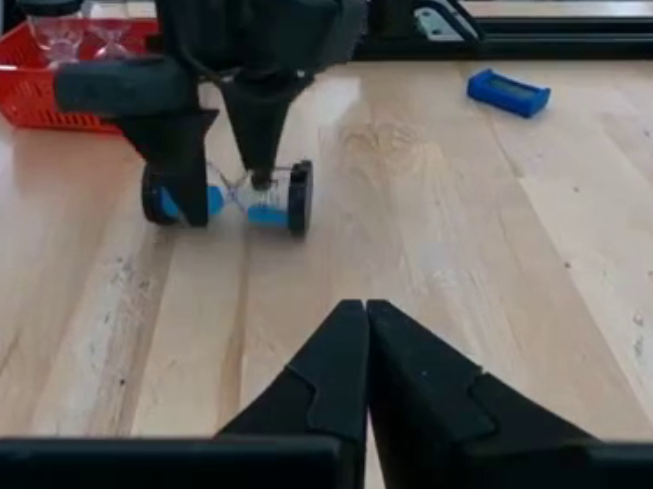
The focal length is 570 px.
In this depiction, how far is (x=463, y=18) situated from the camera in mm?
574

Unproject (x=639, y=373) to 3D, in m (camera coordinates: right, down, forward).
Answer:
(0.154, 0.063, 0.286)

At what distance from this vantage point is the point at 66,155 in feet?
1.398

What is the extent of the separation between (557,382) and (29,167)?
378 mm

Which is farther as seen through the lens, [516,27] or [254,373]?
[516,27]

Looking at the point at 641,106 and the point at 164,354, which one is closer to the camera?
the point at 164,354

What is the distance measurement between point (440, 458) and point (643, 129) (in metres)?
0.491

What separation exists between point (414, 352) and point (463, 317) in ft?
0.783

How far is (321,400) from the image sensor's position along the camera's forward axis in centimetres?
6.6

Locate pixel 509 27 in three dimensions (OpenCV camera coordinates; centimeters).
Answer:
(19.2, -22.9, 59.6)

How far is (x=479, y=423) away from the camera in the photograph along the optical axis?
0.062 m

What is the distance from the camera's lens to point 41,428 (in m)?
0.254

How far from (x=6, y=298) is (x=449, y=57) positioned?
0.453m

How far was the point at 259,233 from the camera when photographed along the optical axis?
1.186ft

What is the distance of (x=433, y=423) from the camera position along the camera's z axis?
0.214ft

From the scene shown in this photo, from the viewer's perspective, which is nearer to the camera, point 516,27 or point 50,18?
point 50,18

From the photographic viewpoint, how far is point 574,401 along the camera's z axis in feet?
0.894

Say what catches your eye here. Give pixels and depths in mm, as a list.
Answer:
- red basket (20, 88): 428 mm
